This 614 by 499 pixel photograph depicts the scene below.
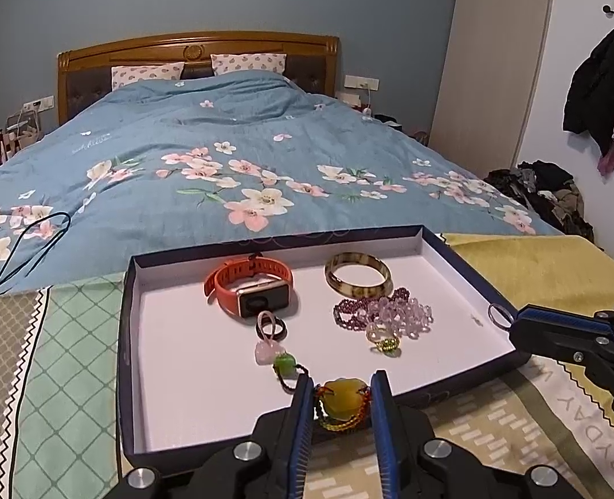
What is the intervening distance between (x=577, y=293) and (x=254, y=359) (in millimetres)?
382

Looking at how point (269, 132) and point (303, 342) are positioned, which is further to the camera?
point (269, 132)

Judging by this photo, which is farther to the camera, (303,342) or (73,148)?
(73,148)

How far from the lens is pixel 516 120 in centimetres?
174.0

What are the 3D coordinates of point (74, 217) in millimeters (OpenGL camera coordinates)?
(-430, 73, -550)

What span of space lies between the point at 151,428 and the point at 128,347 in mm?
56

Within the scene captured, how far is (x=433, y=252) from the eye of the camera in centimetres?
35.7

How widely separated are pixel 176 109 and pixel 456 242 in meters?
1.314

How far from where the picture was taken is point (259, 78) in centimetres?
176.1

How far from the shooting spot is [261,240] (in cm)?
31.8

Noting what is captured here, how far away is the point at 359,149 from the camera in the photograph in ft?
3.587

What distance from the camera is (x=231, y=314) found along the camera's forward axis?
27.1 centimetres

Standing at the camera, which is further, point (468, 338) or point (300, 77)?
point (300, 77)

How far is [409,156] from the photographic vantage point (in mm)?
1095

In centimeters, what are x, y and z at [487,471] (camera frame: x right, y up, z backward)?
(4.2, -5.1, -6.3)

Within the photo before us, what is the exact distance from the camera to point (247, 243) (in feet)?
1.032

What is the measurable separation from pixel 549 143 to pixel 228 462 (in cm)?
208.2
